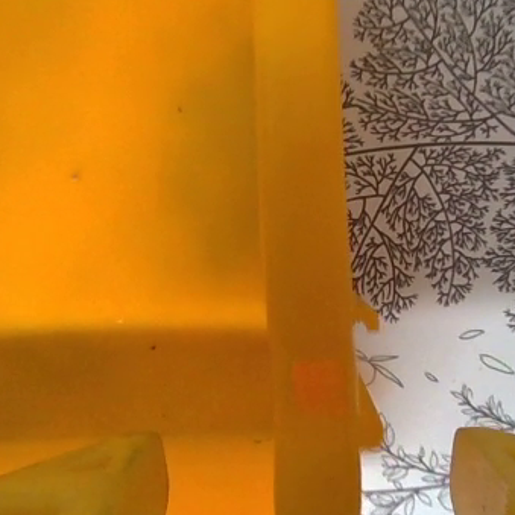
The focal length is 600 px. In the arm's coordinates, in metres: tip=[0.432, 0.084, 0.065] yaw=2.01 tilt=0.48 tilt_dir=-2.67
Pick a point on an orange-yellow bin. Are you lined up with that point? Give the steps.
Orange-yellow bin: at (79, 205)
Where the gripper would land: (309, 458)
Error right in the image ~ -0.055 m
Error up in the image ~ 0.046 m
Image right, in the arm's axes = (cos(yaw), sin(yaw)) = (cos(2.01), sin(2.01)) = (-0.425, 0.905)
Image up, in the arm's axes = (-sin(yaw), cos(yaw)) = (-0.905, -0.425)
Move = error right * image right + error up * image up = -0.055 * (-0.425, 0.905) + 0.046 * (-0.905, -0.425) = (-0.018, -0.069) m
Goal = tip + move = (0.432, 0.084) + (-0.018, -0.069) = (0.414, 0.015) m
Length of the move = sqrt((-0.018)**2 + (-0.069)**2) = 0.071 m
Lined up (within 0.02 m)? 0.071 >= 0.02, so no
